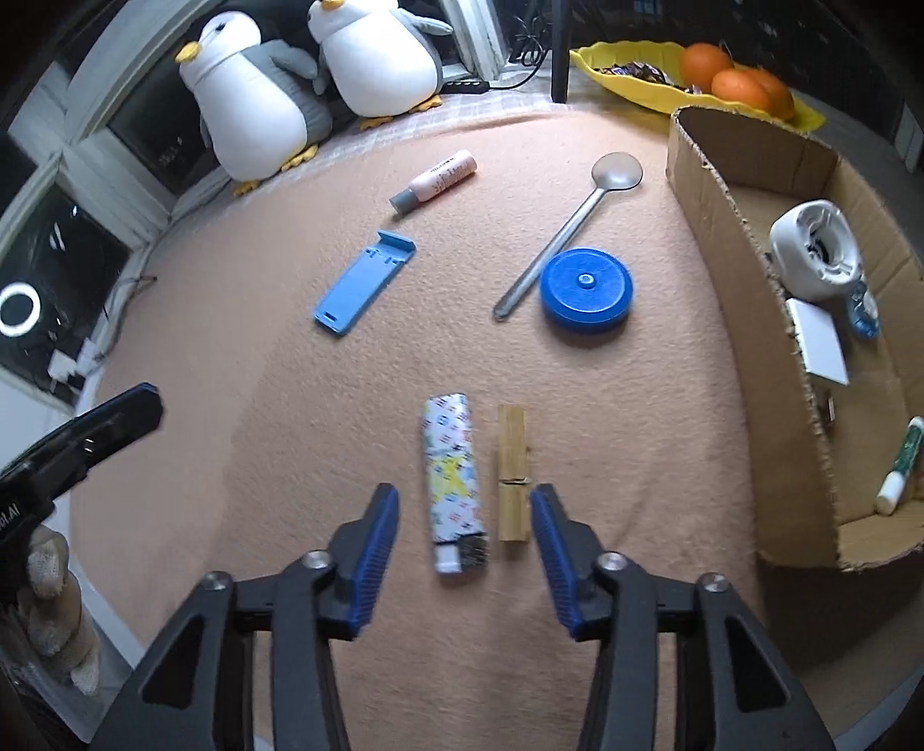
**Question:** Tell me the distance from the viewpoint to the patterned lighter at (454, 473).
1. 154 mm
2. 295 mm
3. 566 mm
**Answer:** 1. 154 mm

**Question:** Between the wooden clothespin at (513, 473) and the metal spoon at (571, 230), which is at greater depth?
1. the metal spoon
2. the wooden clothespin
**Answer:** 1. the metal spoon

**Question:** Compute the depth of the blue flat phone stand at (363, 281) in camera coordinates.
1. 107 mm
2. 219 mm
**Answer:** 2. 219 mm

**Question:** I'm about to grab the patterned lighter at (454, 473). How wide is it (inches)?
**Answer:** 0.9 in.

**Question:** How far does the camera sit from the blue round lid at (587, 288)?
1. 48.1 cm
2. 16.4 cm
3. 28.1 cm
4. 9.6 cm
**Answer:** 2. 16.4 cm

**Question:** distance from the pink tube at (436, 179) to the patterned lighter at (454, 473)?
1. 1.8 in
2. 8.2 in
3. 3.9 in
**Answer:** 2. 8.2 in

